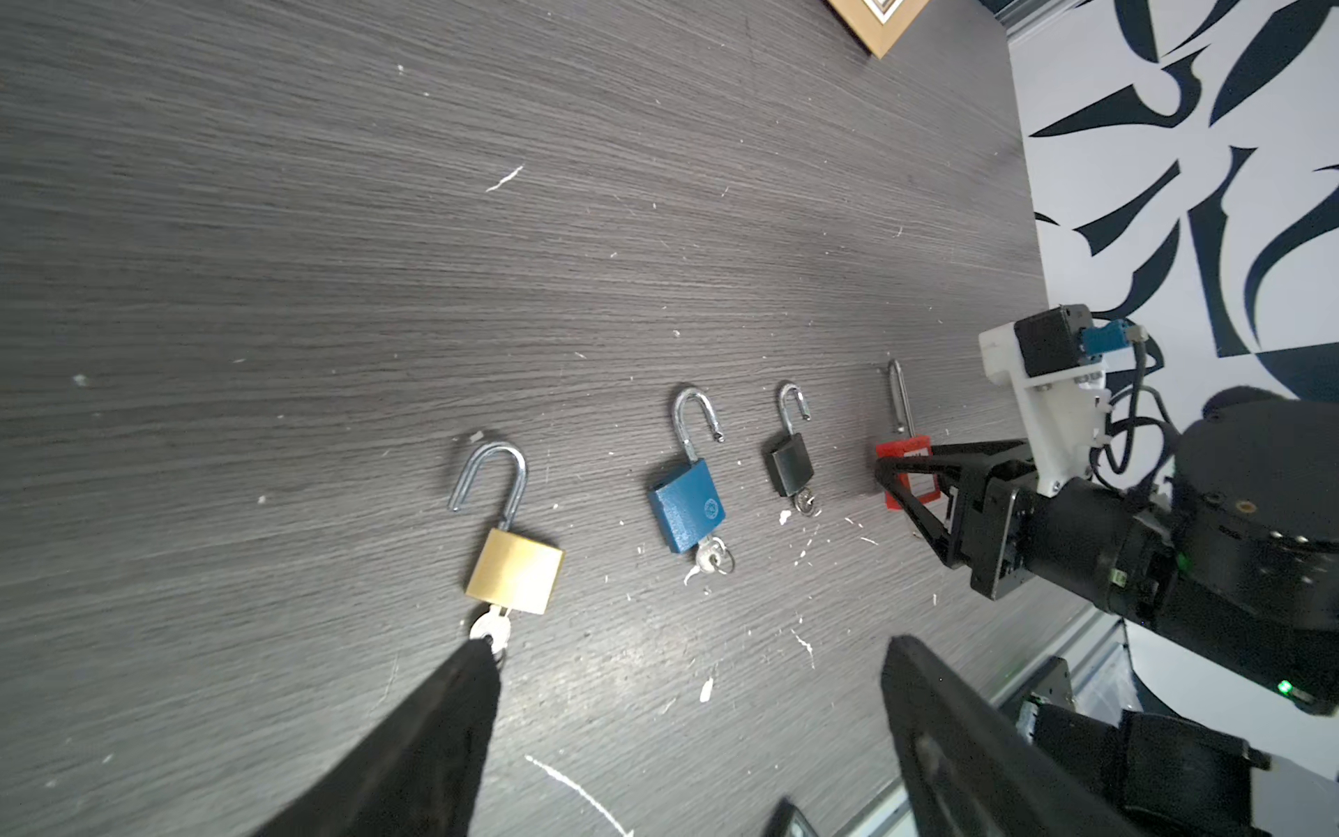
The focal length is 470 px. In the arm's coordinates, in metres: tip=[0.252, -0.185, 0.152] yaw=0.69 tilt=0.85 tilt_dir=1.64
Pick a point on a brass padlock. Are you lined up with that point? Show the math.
Brass padlock: pixel (515, 572)
Where the gripper would land if it went straight down: (511, 579)
Offset right in the image ≈ 0.001 m
Offset up in the image ≈ 0.003 m
Image right, in the arm's axes = (cos(yaw), sin(yaw)) = (cos(0.69), sin(0.69)) = (0.771, 0.637)
Image up, in the arm's axes = (-sin(yaw), cos(yaw)) = (-0.637, 0.771)
Move = offset right · image right + offset up · image up = 0.001 · (0.771, 0.637) + 0.003 · (-0.637, 0.771) = (-0.001, 0.003) m
New position = tip + move = (0.252, -0.185) + (-0.001, 0.003) = (0.251, -0.182) m
Length of the move = √((-0.001)² + 0.003²) = 0.003 m
Lined up (within 0.02 m)? 0.003 < 0.02, so yes
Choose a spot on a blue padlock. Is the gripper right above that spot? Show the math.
Blue padlock: pixel (684, 508)
Where the gripper would land if it went straight down: (511, 579)
Offset right in the image ≈ 0.085 m
Offset up in the image ≈ 0.027 m
Image right, in the arm's axes = (cos(yaw), sin(yaw)) = (cos(0.69), sin(0.69)) = (0.771, 0.637)
Image up, in the arm's axes = (-sin(yaw), cos(yaw)) = (-0.637, 0.771)
Move = offset right · image right + offset up · image up = 0.085 · (0.771, 0.637) + 0.027 · (-0.637, 0.771) = (0.048, 0.075) m
New position = tip + move = (0.252, -0.185) + (0.048, 0.075) = (0.300, -0.110) m
Length of the move = √(0.048² + 0.075²) = 0.089 m
Lined up (within 0.02 m)? 0.089 ≥ 0.02, so no
